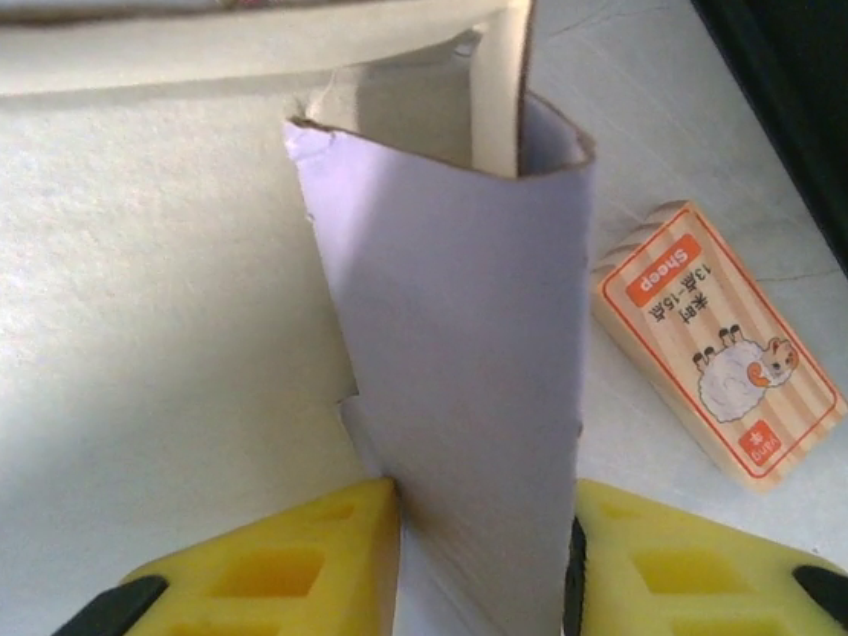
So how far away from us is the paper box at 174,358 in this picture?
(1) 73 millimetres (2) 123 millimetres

2

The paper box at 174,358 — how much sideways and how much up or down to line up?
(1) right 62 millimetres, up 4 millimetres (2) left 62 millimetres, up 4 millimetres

2

